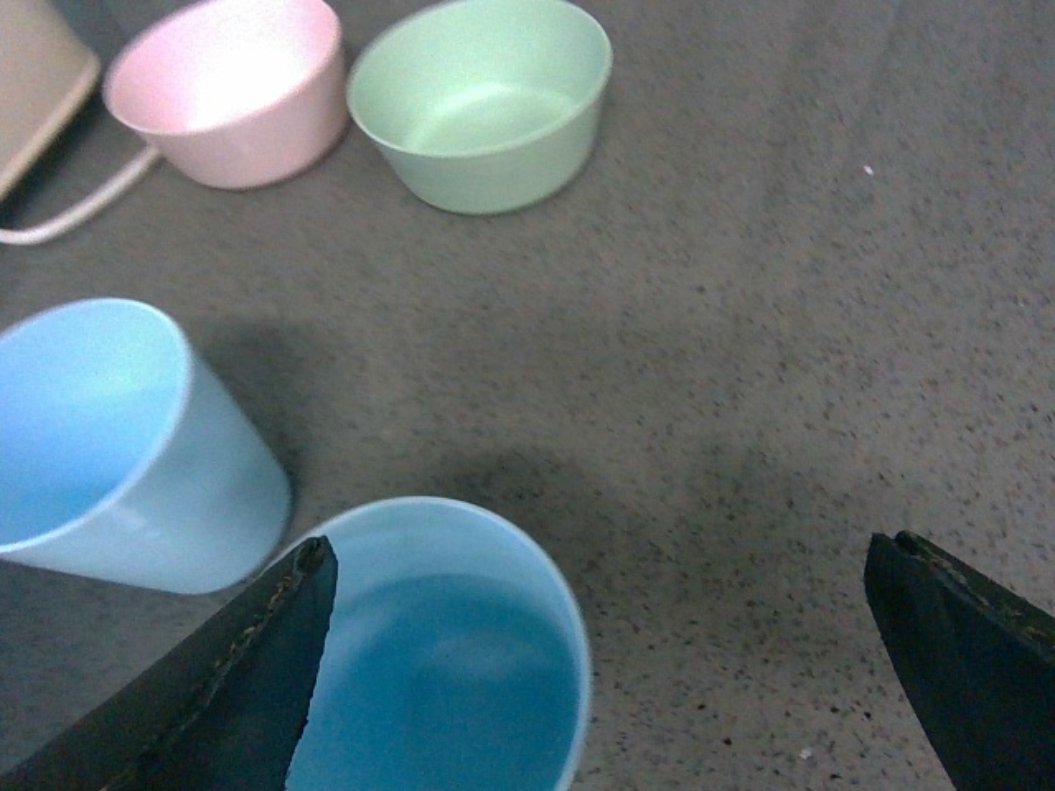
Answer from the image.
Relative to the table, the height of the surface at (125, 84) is 41 mm.
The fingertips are 119 mm off the table.
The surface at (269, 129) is 34 mm above the table.
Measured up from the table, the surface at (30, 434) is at 60 mm.
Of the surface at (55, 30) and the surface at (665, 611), the surface at (665, 611) is lower.
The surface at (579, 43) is 35 mm above the table.
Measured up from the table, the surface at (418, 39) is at 37 mm.
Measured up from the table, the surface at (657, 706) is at 0 mm.
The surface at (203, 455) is 66 mm above the table.
